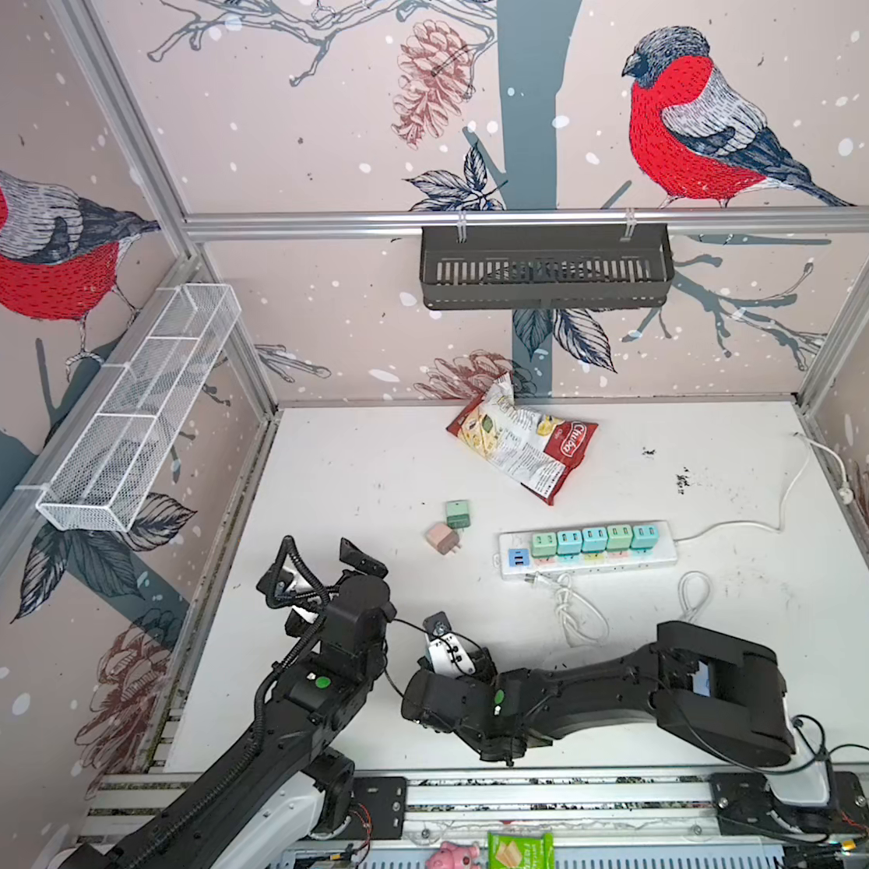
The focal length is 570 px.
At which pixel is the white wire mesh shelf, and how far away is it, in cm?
(103, 472), 72.5 cm
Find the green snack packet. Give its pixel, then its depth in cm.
(511, 856), 70.0 cm
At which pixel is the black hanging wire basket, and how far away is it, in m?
(553, 266), 1.076 m
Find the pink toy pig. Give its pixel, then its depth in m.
(451, 865), 0.688 m
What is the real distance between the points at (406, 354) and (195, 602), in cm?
60.9
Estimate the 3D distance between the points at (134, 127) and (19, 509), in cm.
56.4
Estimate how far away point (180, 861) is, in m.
0.435
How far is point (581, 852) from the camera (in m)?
0.727
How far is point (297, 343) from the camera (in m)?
1.162
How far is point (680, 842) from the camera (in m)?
0.723
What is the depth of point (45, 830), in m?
0.688
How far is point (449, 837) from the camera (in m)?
0.732
